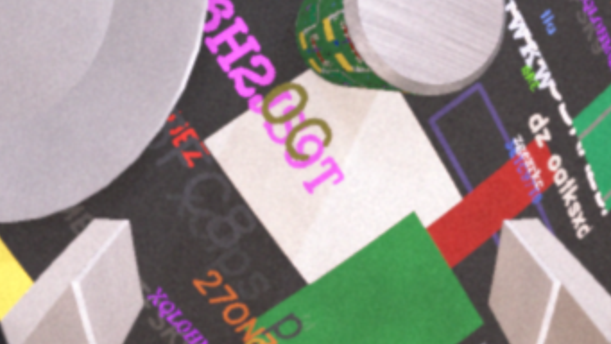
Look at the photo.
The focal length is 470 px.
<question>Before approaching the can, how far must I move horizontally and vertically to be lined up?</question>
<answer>Right 3.1 cm, up 5.8 cm.</answer>
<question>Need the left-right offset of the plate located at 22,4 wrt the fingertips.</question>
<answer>Left 17.4 cm.</answer>
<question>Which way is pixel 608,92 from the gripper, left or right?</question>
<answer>Right.</answer>
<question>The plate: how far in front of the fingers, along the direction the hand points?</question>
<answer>15.2 cm.</answer>
